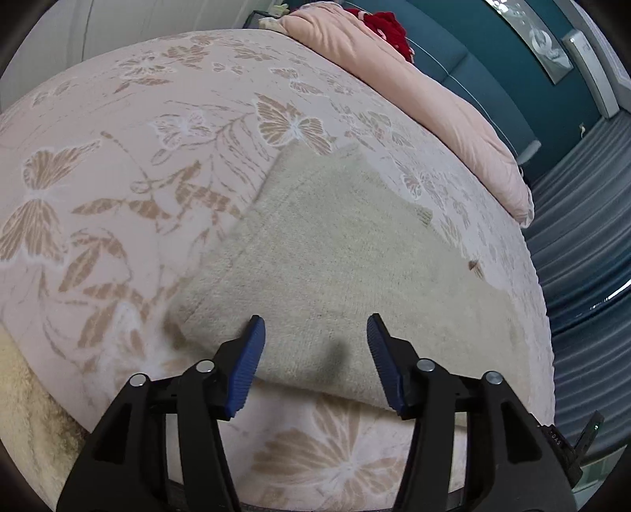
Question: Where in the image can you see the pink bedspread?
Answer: (165, 166)

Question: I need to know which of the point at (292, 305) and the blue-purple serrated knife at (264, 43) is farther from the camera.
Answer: I don't see a blue-purple serrated knife.

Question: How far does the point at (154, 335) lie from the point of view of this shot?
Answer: Depth: 11.4 centimeters.

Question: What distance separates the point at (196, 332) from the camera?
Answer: The point at (196, 332) sits about 11.1 centimeters away.

